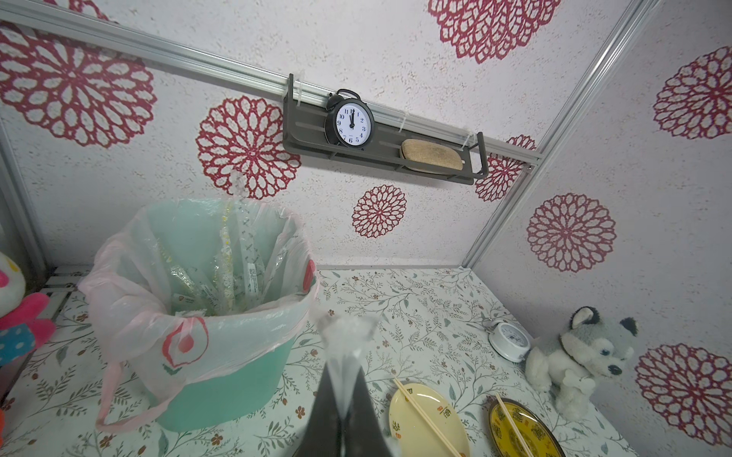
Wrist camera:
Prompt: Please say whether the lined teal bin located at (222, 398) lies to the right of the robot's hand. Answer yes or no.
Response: no

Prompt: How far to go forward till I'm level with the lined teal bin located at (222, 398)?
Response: approx. 0.145 m

